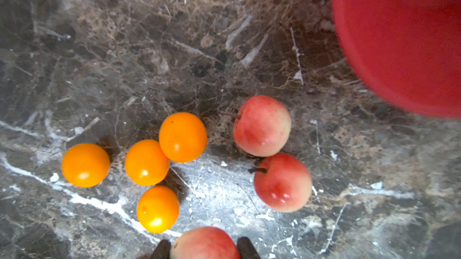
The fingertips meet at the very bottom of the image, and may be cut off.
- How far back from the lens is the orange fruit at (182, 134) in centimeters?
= 11.7
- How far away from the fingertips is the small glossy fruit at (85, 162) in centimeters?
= 10.7
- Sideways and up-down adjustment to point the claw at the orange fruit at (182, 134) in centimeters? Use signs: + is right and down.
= -1.5, -4.2
